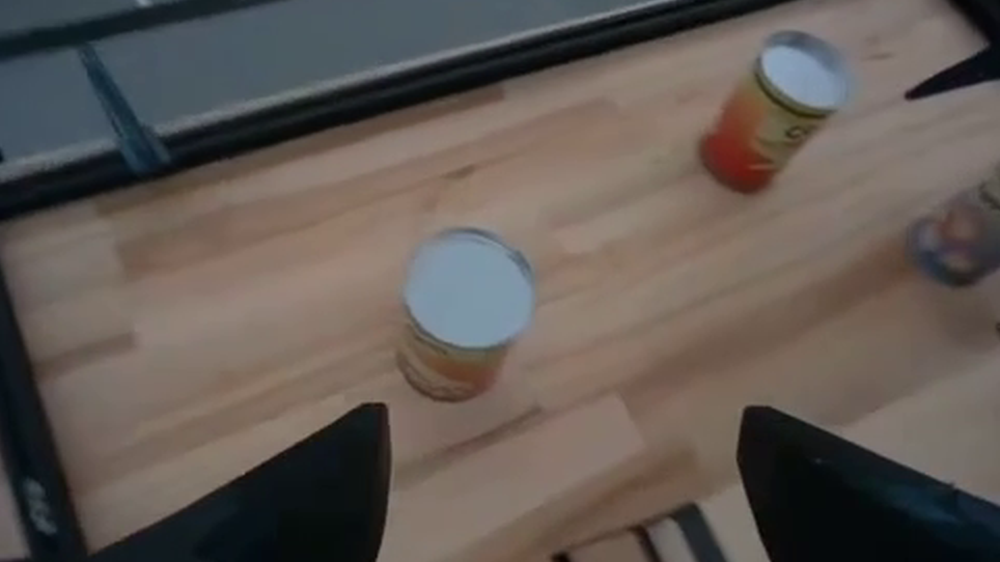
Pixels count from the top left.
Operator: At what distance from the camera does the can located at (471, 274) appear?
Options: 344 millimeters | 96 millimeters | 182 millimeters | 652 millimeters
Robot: 344 millimeters
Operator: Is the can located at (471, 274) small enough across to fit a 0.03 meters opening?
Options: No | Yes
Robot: No
